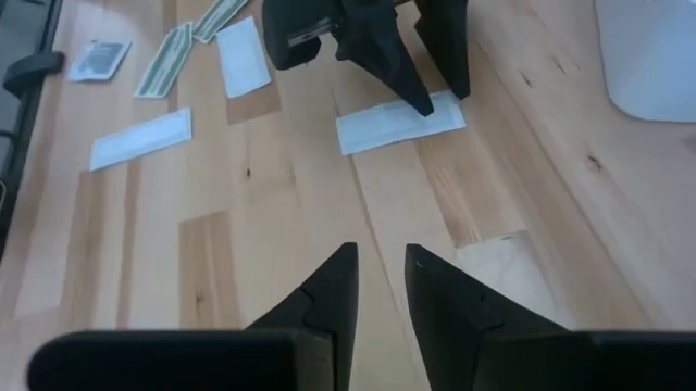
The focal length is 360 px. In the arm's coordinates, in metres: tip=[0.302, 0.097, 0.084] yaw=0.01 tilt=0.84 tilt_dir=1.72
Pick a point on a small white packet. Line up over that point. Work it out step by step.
Small white packet: at (95, 65)
Where the gripper would land: (398, 310)
Offset right in the picture ≈ -0.281 m
Offset up in the picture ≈ 0.236 m
Picture right, in the arm's axes = (cos(yaw), sin(yaw)) = (cos(0.01), sin(0.01)) = (1.000, 0.010)
Picture up, in the arm's axes = (-sin(yaw), cos(yaw)) = (-0.010, 1.000)
Move = offset right * picture right + offset up * picture up = -0.281 * (1.000, 0.010) + 0.236 * (-0.010, 1.000) = (-0.283, 0.233) m
Goal = tip + move = (0.302, 0.097) + (-0.283, 0.233) = (0.019, 0.330) m
Distance to move = sqrt((-0.283)^2 + 0.233^2) = 0.367 m
Lined up to begin with (within 0.02 m)? 0.367 >= 0.02, so no
